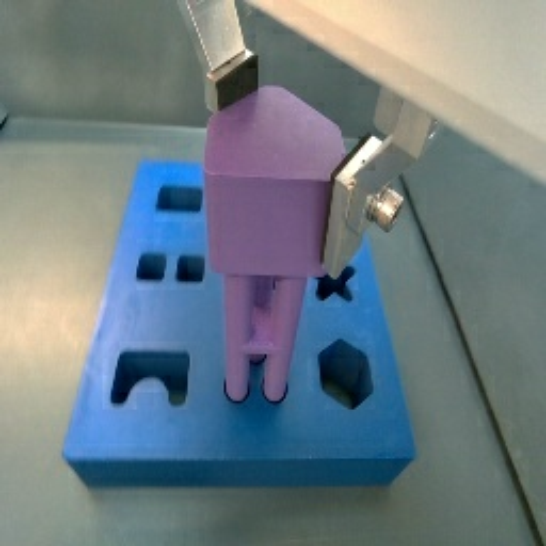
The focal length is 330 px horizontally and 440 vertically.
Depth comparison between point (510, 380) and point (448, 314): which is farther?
Point (448, 314) is farther.
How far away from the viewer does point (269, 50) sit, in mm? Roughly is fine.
It's roughly 434 millimetres from the lens.
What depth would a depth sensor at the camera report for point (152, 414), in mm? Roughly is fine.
It's 219 millimetres away.
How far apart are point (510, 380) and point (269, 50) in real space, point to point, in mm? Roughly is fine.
About 386 millimetres, straight-line.
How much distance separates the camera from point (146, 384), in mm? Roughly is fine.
The camera is 228 millimetres from point (146, 384).
